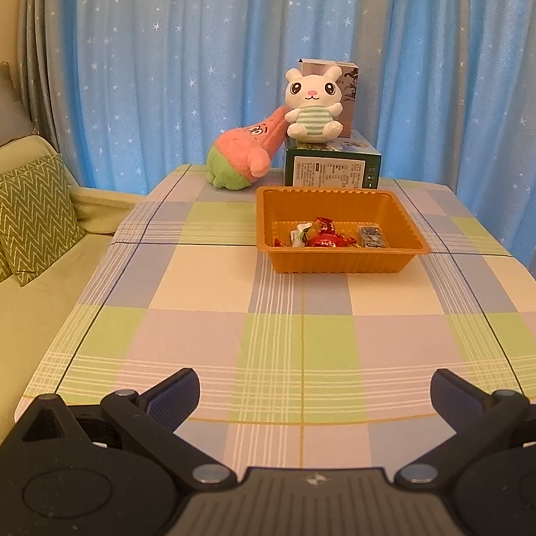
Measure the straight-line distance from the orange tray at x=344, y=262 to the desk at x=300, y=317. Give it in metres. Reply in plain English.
My estimate is 0.123 m.
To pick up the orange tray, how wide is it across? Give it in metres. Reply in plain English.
0.274 m, roughly.
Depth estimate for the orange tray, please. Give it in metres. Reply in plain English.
It's 0.556 m away.
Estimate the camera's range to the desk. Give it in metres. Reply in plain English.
The depth is 0.490 m.
